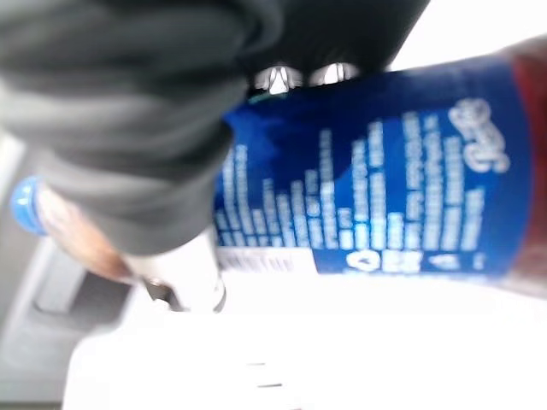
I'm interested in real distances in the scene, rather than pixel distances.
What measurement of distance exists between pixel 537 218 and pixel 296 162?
51 mm

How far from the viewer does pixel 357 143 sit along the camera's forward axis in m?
0.065

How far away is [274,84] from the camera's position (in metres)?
0.095

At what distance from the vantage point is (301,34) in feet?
0.214

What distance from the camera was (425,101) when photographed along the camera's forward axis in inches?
2.41

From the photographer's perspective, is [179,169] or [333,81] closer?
[179,169]

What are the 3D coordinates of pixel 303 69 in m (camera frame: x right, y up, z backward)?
(0.012, 0.043, -0.078)

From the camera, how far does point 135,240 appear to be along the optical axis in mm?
63

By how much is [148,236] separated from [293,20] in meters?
0.059

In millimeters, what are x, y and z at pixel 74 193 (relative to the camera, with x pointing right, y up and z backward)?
(-35, 5, -51)

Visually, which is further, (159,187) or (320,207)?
(320,207)

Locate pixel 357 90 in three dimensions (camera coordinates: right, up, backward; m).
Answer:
(0.025, 0.033, -0.069)

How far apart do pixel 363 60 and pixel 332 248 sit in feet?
0.171

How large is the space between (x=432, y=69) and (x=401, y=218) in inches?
1.44

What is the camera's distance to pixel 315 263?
0.261 feet

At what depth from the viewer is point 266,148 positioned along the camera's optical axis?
7.2 centimetres

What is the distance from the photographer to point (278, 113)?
2.86 inches

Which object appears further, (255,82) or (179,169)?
(255,82)

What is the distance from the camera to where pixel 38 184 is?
0.093m

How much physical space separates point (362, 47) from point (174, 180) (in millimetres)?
59
